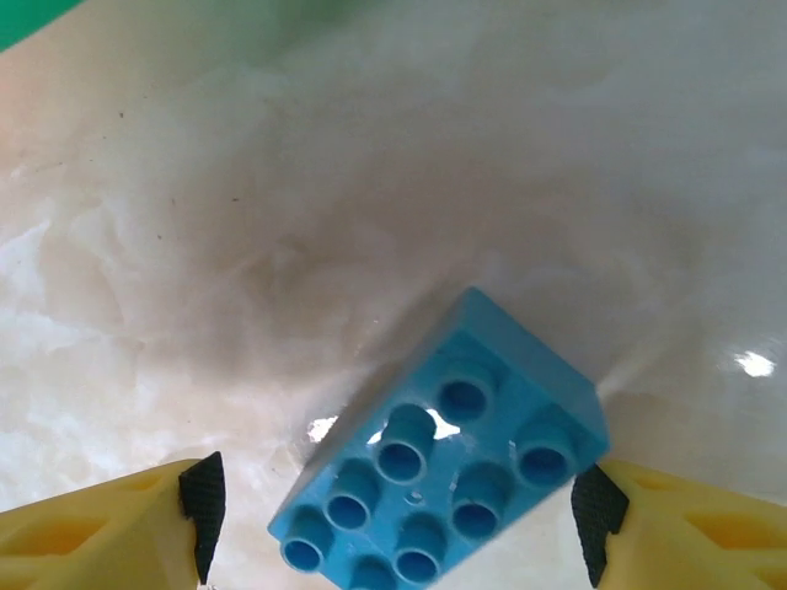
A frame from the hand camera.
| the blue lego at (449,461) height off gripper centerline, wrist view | up 1.2 centimeters |
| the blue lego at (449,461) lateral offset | right 0.9 centimeters |
